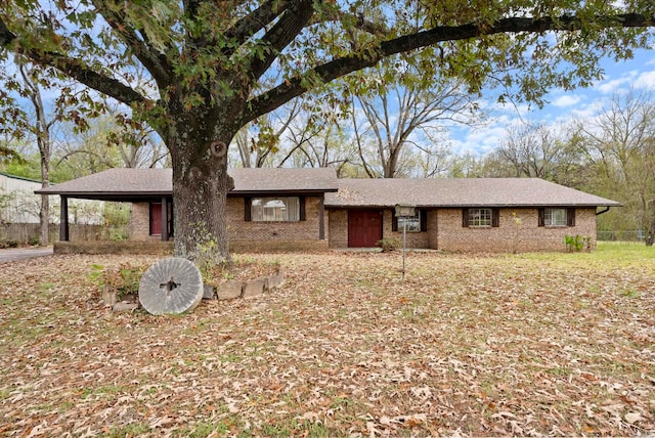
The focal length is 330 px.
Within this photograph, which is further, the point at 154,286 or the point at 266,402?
the point at 154,286

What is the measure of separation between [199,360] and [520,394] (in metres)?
3.24

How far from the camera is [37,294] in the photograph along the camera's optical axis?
262 inches

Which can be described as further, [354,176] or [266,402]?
[354,176]

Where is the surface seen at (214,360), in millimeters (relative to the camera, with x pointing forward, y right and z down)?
(3709, -1254, 1572)

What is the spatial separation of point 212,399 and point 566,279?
8354 millimetres

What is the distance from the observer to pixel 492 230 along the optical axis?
53.9 ft

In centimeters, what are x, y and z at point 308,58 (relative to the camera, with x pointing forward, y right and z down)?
(678, -38, -325)

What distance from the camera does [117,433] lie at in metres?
2.57

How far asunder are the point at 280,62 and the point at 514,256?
12812 millimetres

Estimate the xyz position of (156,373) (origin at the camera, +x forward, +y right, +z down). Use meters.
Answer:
(3.46, -1.77, 1.59)

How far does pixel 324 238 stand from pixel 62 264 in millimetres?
9640

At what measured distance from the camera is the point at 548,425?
2596 millimetres

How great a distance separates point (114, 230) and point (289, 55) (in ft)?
61.3

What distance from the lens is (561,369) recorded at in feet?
11.3

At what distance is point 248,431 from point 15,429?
6.05 ft

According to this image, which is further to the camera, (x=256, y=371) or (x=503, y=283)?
(x=503, y=283)

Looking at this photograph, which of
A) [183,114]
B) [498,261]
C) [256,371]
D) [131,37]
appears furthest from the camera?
[498,261]

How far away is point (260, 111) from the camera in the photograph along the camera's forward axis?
21.8ft

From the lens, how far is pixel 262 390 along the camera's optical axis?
10.2 feet

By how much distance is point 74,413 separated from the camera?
2.80 m

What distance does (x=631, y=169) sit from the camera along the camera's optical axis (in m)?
18.5

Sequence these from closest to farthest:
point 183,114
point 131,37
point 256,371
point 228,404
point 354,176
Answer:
point 228,404 < point 256,371 < point 131,37 < point 183,114 < point 354,176
